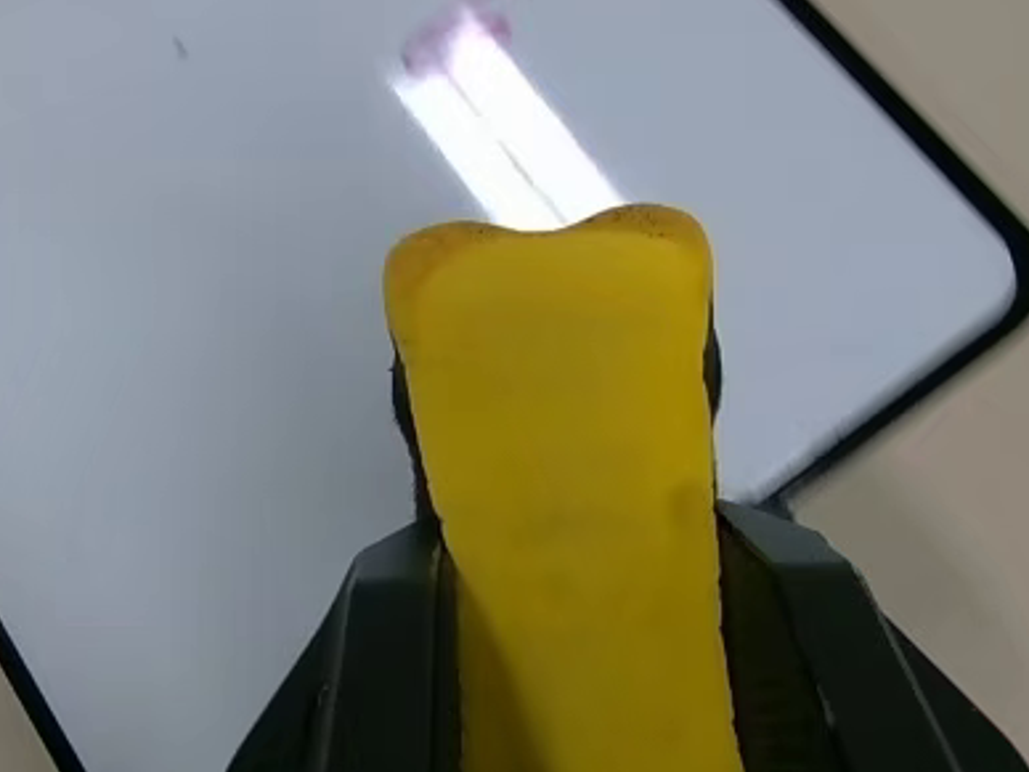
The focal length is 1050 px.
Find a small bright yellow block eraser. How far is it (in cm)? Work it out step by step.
Location: (547, 343)
Opposite edges: (457, 586), (718, 562)
Size in pixels = √((718 − 457)² + (586 − 562)²) = 262 px
True size ≈ 2.2 cm
Distance from the camera = focal length × true size ÷ size in pixels = 1050 × 2.2 ÷ 262 = 8.8 cm
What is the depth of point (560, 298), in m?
0.092
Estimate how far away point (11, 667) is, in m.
0.213
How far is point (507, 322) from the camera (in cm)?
9.2
